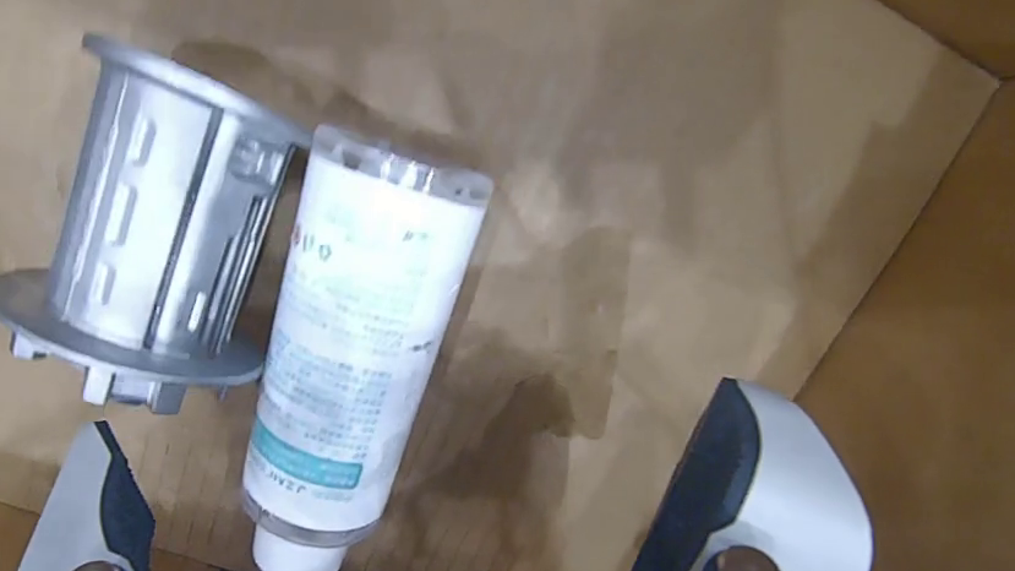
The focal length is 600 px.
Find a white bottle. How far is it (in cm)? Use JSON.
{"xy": [387, 226], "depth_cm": 11.3}
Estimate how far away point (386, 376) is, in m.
0.13
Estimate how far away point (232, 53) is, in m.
0.14
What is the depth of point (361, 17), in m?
0.13
